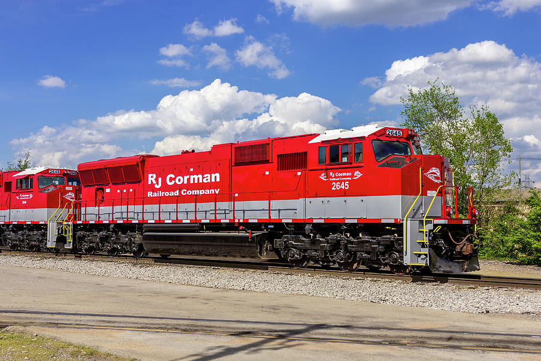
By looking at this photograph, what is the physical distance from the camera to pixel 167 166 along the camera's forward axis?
63.8ft

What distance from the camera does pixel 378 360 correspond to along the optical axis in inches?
238

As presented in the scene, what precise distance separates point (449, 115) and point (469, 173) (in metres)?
3.49

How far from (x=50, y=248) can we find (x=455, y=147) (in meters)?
20.9

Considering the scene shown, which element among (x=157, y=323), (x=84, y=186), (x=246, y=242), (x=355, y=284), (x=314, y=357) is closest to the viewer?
(x=314, y=357)

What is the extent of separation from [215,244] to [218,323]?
9.16 metres

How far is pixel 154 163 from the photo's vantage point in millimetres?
20000

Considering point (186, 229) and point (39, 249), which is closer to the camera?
point (186, 229)

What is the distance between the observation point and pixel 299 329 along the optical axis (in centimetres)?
782

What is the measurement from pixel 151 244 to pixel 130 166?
3562 millimetres

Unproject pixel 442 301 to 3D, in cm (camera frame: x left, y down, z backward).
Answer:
(-361, 255, -1045)

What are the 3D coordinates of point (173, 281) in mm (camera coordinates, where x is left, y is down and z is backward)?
(2814, 2918, -14391)

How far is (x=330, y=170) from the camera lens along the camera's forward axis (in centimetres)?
1474

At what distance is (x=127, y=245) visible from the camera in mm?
20453

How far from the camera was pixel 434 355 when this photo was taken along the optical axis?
6.37 m

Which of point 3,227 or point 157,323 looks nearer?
point 157,323

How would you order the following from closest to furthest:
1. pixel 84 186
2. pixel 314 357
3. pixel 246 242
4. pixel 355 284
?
1. pixel 314 357
2. pixel 355 284
3. pixel 246 242
4. pixel 84 186

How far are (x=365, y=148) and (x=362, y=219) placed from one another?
6.59 ft

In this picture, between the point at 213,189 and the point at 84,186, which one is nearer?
the point at 213,189

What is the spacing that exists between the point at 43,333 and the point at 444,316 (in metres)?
6.77

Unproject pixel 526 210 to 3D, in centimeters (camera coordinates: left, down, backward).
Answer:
(-1263, 147, -2445)

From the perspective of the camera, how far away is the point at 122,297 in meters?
11.0

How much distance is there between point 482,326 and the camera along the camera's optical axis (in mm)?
8148
